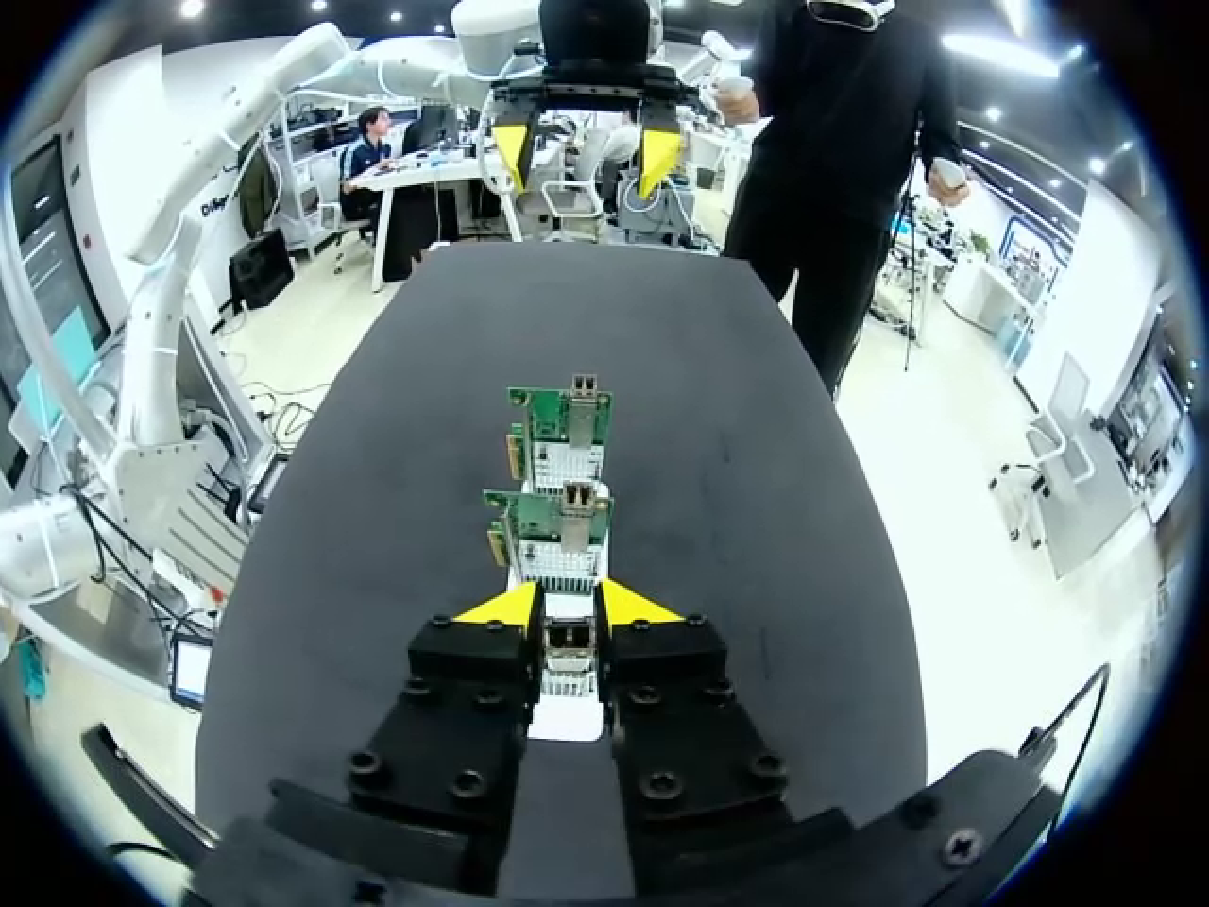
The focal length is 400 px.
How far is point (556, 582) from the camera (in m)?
0.239
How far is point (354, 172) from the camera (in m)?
2.056
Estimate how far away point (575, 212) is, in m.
2.251
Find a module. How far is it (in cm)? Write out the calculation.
Pixel: (556, 448)
Edges: (509, 434), (607, 434)
Span in pixels = 607 - 509 = 98 px
Actual span ≈ 6.6 cm
Distance from the camera = focal length × actual span / span in pixels = 400 × 6.6 / 98 = 26.9 cm
